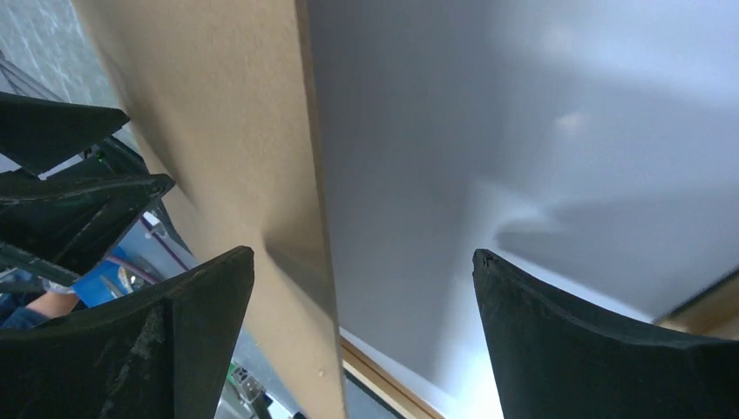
Still short of the wood strip at (360, 366) after the jaws advance 51 mm straight ahead?
Nope
How far is the wood strip at (360, 366) laterally from where the fingertips are, in mm? Number only. Positive means right.
-8
